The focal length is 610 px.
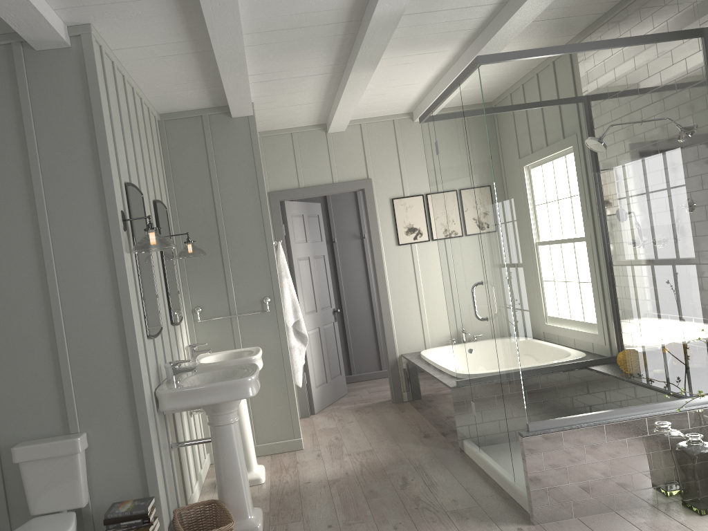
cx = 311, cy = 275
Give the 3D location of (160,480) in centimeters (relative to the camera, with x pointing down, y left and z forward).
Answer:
(104, 77, 310)

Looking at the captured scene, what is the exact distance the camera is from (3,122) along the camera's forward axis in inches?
119

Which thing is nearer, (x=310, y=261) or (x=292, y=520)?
(x=292, y=520)

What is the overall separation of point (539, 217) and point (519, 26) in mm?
1338

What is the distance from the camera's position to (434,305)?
19.6ft

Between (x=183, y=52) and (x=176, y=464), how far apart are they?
2.42m

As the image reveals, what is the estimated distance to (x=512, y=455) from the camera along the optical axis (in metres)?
3.38

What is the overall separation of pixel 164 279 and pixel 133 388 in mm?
1182

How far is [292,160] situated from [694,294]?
369 cm

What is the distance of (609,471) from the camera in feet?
10.1

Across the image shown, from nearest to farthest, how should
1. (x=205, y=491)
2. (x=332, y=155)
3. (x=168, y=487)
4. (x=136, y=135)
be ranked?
(x=168, y=487)
(x=136, y=135)
(x=205, y=491)
(x=332, y=155)

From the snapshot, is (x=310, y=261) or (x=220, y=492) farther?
(x=310, y=261)

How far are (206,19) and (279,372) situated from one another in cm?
279

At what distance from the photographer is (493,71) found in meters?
3.06

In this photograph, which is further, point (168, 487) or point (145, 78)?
point (145, 78)

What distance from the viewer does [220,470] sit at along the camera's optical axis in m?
3.44

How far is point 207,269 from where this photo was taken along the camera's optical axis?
4.83 metres

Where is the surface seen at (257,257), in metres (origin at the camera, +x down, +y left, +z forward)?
(-0.14, 0.43, 4.85)

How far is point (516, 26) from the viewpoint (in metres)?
3.66

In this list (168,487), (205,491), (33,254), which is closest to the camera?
(33,254)

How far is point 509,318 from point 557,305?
0.80 ft

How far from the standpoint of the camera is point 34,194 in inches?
119

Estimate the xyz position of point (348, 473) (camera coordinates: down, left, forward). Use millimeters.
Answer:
(1357, -255, 4168)
